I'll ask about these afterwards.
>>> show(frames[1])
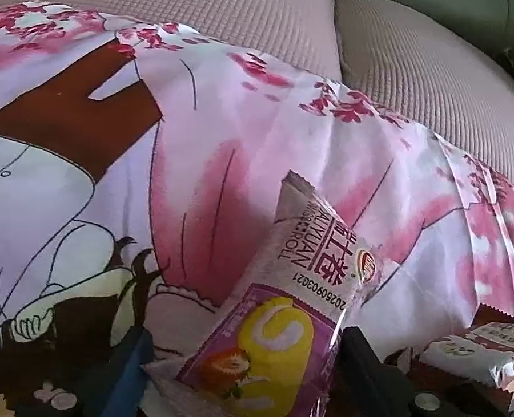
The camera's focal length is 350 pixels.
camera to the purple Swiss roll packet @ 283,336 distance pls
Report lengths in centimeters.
approx. 9.7 centimetres

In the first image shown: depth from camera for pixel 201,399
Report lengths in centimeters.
approx. 9.0 centimetres

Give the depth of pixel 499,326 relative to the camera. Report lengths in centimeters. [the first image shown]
approx. 13.6 centimetres

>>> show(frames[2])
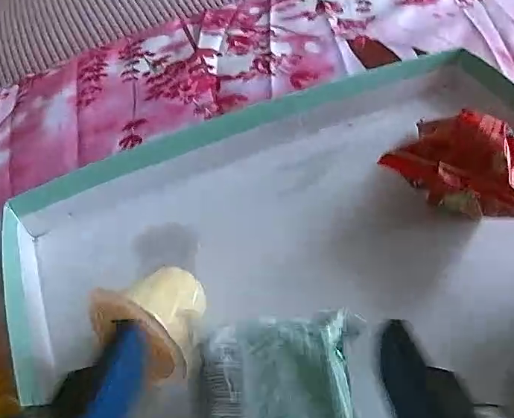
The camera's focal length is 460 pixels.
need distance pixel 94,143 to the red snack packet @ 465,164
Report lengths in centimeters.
approx. 21.0 centimetres

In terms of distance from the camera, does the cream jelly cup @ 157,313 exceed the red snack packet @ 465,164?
no

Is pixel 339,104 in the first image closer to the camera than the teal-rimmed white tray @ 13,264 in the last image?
no

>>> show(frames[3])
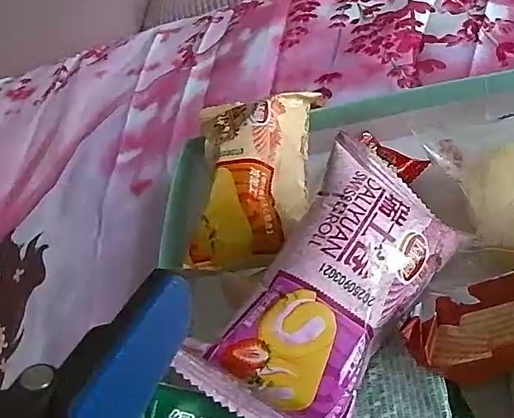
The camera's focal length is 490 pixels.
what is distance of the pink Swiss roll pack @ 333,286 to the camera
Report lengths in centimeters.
approx. 14.6 centimetres

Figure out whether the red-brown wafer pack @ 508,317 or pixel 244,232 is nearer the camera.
the red-brown wafer pack @ 508,317

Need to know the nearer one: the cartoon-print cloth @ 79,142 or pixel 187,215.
pixel 187,215

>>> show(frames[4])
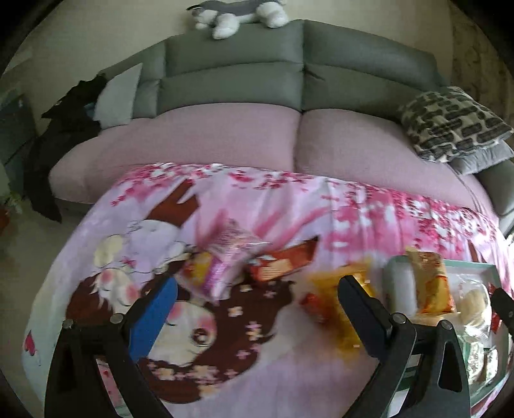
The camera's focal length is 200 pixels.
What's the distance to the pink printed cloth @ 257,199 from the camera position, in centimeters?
approx. 30.8 centimetres

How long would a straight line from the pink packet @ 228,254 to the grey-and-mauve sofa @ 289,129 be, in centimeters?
approx. 54.1 centimetres

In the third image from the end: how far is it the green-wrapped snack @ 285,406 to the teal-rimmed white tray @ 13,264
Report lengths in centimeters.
approx. 13.8 centimetres

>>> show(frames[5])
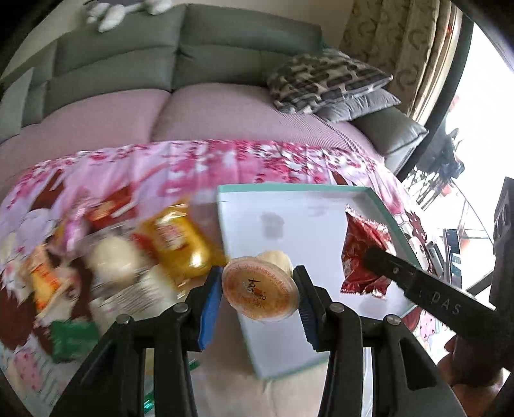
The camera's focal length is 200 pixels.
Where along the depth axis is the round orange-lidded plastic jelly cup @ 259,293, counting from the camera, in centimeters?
approx. 10.4 centimetres

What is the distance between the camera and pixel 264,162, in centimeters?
approx. 35.7 centimetres

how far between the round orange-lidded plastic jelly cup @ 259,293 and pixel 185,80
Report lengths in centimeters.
approx. 95.6 centimetres

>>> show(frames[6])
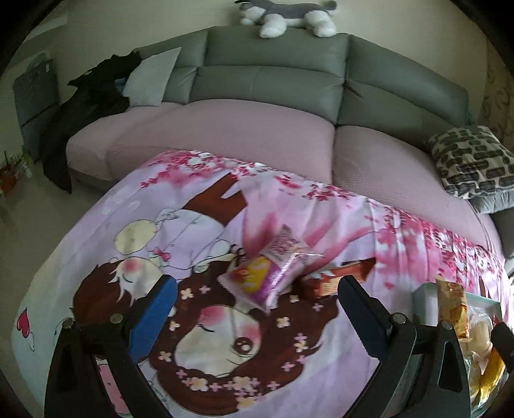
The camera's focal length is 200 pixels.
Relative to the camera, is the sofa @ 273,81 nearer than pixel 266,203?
no

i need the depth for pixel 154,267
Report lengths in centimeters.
approx. 21.0 centimetres

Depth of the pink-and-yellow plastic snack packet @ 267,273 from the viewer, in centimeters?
approx. 18.8 centimetres

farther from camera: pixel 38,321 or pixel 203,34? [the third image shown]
pixel 203,34

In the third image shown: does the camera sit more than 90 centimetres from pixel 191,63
no

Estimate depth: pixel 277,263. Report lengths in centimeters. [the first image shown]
approx. 11.3 centimetres

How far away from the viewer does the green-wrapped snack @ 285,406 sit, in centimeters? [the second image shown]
approx. 14.0 centimetres

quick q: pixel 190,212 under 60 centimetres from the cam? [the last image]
yes

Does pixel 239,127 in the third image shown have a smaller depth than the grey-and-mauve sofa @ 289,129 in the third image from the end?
yes

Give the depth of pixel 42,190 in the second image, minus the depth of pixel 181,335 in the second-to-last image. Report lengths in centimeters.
15.1 centimetres

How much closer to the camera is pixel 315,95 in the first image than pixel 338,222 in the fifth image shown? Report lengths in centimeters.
5.2 centimetres

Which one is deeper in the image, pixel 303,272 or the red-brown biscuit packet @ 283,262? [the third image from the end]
pixel 303,272

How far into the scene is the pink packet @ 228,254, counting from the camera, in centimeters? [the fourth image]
approx. 20.7 centimetres

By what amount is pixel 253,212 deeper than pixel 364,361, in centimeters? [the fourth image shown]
approx. 14.6 centimetres

